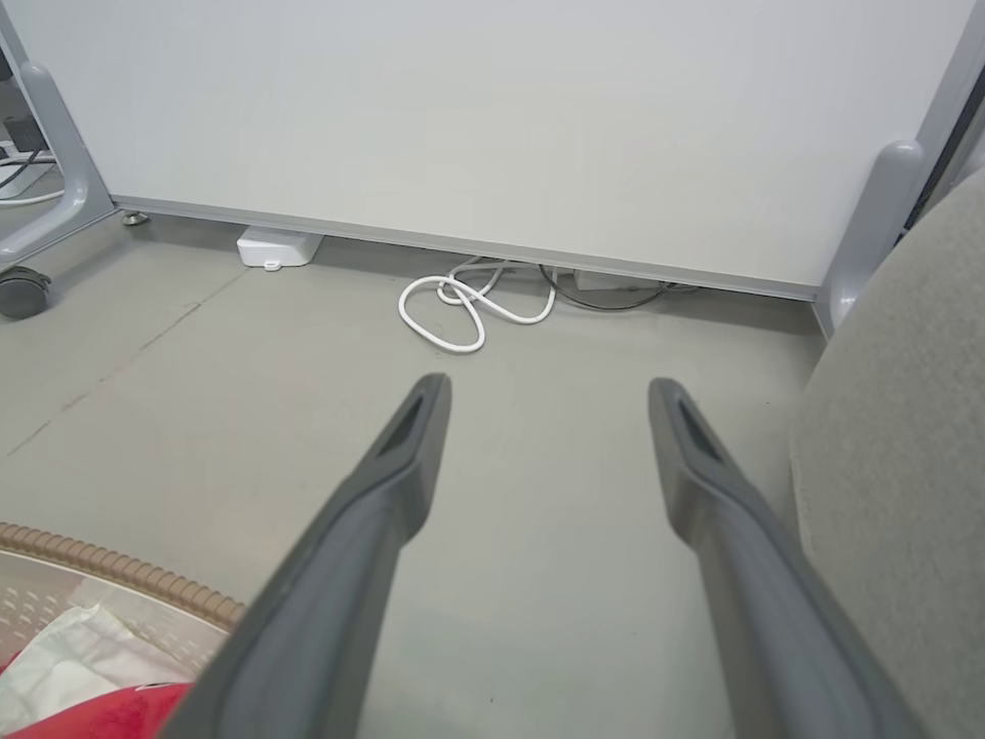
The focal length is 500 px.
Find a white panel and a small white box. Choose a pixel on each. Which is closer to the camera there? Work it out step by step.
White panel: at (516, 124), depth ≈ 50.7 cm
Small white box: at (279, 245), depth ≈ 67.4 cm
Compare the depths: 50.7 < 67.4
Closer: white panel
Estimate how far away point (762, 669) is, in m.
0.058
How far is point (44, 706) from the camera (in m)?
0.245
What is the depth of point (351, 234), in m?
0.630
